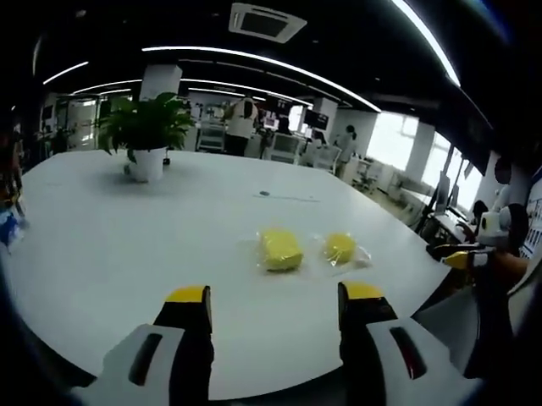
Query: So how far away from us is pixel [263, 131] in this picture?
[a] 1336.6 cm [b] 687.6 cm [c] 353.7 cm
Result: c
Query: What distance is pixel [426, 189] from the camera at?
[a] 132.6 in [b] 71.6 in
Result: a
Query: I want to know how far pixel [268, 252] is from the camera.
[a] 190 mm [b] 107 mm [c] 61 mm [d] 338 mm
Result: d
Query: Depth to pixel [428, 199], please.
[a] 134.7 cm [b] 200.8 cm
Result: b
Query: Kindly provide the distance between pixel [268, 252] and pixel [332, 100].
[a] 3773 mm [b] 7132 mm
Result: b
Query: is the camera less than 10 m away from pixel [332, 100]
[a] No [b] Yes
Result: b
